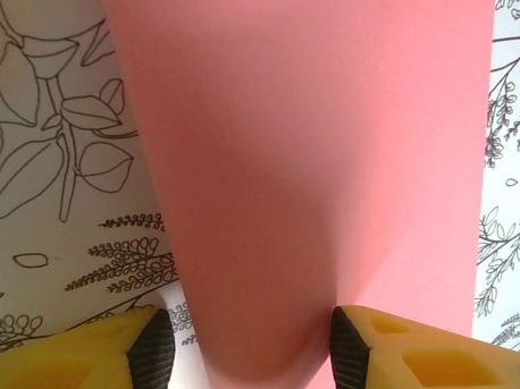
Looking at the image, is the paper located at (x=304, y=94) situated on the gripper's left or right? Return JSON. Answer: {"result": "right"}
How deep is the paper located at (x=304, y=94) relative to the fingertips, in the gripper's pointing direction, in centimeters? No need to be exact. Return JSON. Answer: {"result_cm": 1}
